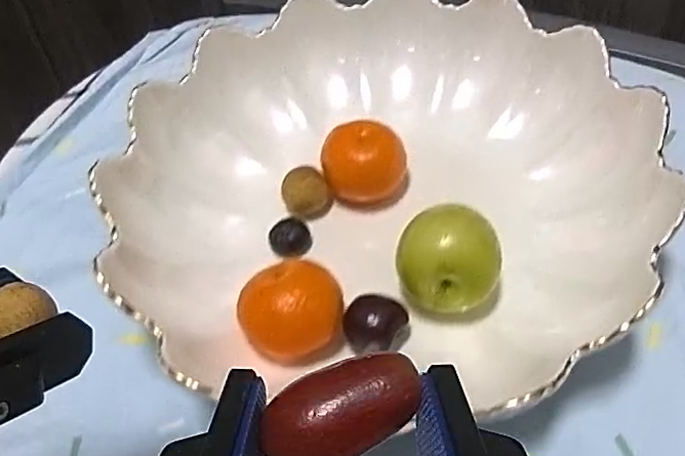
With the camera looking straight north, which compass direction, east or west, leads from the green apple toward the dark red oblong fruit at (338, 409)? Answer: west
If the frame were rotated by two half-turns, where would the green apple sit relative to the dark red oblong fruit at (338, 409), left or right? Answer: right
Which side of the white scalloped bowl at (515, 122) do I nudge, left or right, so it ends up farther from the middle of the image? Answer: left
